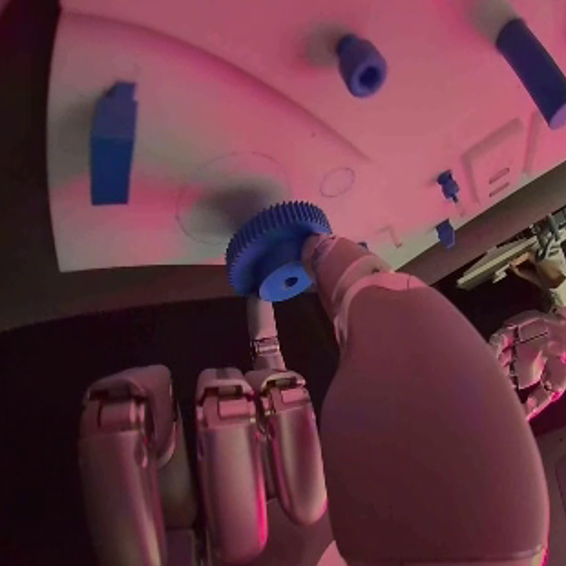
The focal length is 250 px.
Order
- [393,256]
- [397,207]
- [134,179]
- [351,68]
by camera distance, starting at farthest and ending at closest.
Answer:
1. [393,256]
2. [397,207]
3. [134,179]
4. [351,68]

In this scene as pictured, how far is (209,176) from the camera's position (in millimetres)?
114

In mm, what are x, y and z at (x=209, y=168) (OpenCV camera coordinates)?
(-35, -43, 111)

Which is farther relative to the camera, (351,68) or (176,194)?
(176,194)

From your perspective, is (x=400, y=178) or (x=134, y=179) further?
(x=400, y=178)

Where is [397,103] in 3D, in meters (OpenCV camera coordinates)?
(0.046, -0.065, 0.092)

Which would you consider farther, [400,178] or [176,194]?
[400,178]

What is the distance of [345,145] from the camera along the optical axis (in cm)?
12.4

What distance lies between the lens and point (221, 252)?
17.0cm

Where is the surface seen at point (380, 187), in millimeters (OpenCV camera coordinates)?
(67, -57, 164)

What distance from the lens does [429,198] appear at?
19.6 centimetres

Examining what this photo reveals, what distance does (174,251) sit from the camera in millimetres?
148

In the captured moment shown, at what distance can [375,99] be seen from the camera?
0.289 ft

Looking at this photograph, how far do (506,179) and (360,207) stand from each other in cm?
16.5

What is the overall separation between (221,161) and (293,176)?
4.1cm

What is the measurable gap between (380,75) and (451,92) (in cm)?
6.0

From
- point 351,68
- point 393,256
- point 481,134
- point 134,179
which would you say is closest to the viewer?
point 351,68

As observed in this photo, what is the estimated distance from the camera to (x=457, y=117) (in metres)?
0.104

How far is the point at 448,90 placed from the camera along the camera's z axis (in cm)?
8.7

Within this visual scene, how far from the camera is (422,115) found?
0.100 metres

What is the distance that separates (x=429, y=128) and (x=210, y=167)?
0.366 feet
